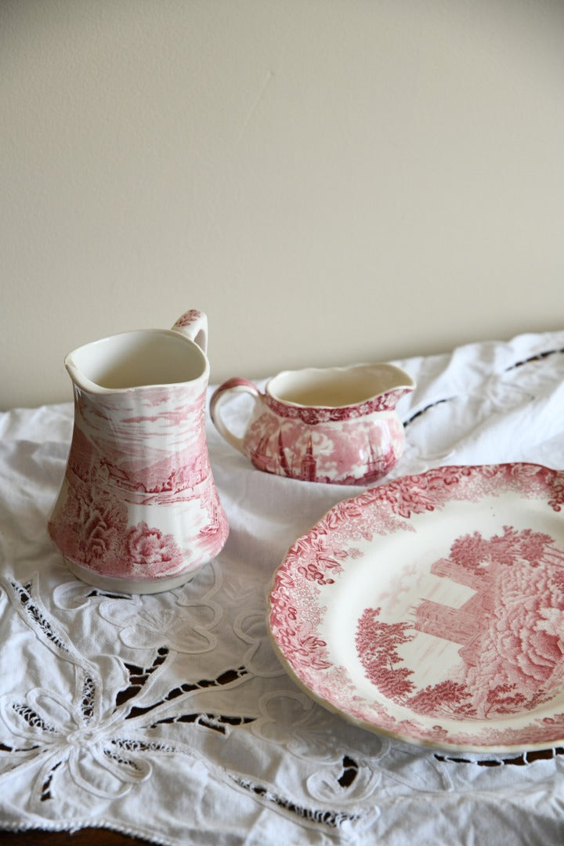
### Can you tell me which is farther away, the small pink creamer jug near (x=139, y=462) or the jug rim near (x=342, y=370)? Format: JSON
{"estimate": "jug rim"}

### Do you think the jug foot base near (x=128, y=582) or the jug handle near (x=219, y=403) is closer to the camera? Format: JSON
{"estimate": "jug foot base"}

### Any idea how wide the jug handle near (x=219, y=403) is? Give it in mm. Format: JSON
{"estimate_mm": 34}

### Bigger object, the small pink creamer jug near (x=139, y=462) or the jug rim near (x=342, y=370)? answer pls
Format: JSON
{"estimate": "small pink creamer jug"}

